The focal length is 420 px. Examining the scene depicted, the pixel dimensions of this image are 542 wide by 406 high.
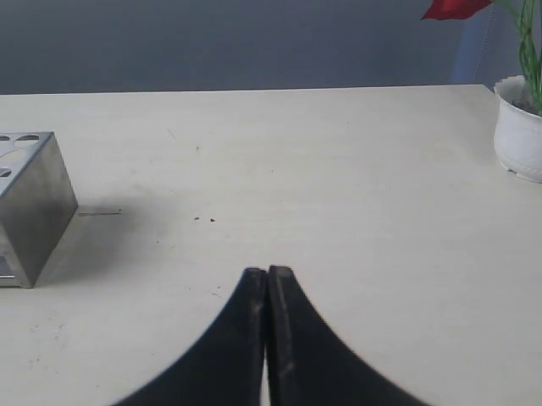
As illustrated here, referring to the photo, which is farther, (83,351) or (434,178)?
(434,178)

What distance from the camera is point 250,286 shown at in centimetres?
10.1

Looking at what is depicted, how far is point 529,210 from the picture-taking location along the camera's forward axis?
1.363ft

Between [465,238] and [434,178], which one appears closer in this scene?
[465,238]

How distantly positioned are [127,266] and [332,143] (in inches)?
11.28

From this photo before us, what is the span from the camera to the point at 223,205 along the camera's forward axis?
16.80 inches

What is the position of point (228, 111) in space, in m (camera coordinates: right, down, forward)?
(-0.060, -0.105, 0.601)

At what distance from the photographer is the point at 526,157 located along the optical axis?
0.444 m

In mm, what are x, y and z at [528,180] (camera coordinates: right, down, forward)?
(278, -4, 454)

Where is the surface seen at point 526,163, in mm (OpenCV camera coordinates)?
(272, -22, 447)

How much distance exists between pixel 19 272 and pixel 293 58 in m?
0.685

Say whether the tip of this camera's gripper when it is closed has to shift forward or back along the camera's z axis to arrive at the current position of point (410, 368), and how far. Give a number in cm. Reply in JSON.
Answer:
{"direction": "forward", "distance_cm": 16.2}

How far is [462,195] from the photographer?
17.15 inches

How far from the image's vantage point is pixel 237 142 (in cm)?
52.8

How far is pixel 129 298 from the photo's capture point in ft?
1.093

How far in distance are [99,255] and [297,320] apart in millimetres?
326

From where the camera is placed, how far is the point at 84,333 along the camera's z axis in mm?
307

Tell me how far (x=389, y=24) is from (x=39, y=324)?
30.81 inches

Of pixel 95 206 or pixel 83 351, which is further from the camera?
pixel 95 206

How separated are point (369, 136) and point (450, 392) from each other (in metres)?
0.331

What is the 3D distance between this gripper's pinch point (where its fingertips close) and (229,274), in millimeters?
238

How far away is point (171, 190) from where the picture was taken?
0.448 meters

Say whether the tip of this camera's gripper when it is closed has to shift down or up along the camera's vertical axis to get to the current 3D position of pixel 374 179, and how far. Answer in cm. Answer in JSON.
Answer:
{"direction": "up", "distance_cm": 3.7}

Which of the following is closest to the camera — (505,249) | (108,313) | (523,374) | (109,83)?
(523,374)

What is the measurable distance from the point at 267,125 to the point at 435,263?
0.292m

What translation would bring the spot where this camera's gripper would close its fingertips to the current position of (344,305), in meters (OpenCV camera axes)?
(0.058, 0.062, 0.203)

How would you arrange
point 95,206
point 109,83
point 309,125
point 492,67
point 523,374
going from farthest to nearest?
point 109,83
point 492,67
point 309,125
point 95,206
point 523,374
